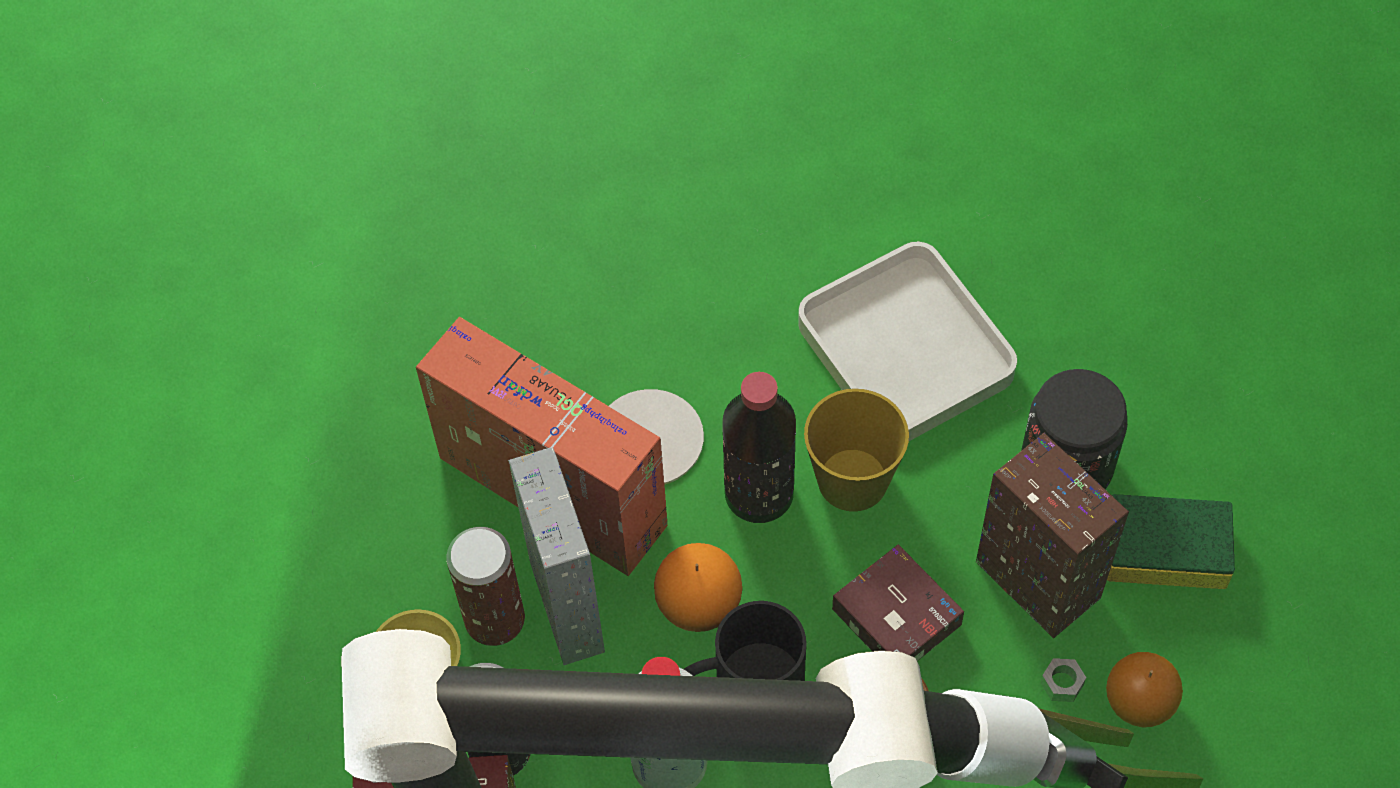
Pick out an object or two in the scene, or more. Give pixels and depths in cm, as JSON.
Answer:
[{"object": "bottle", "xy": [759, 451], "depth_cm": 185.6}, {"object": "tray", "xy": [909, 336], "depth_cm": 206.1}]

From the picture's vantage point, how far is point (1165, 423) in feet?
6.602

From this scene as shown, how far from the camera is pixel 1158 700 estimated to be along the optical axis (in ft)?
5.986

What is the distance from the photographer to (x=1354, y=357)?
204.2 centimetres

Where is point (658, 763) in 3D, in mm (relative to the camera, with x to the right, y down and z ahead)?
(-33, 298, 1779)

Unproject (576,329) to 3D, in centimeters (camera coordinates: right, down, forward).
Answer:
(-11.6, -6.1, 207.7)

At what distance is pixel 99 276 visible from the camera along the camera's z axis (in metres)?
2.119

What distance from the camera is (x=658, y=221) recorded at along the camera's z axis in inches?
84.06

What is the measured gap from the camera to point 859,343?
6.753ft

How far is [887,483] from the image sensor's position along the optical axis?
193.9cm

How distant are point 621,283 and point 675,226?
8.2 centimetres

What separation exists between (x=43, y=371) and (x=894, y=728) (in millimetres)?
1042

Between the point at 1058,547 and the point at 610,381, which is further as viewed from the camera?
the point at 610,381

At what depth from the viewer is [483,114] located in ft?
7.230

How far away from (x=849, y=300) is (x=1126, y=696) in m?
0.472

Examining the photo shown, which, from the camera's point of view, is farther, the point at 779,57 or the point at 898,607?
the point at 779,57

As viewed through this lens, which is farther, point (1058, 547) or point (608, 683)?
point (1058, 547)

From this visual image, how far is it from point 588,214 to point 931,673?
1.871 feet
